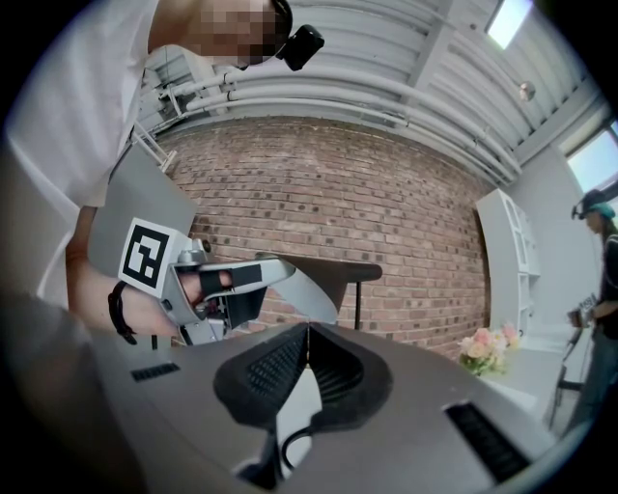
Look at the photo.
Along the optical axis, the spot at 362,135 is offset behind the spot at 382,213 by 22.2 cm.
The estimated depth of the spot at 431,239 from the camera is 79.8 cm.
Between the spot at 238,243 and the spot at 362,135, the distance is 129.7 cm.
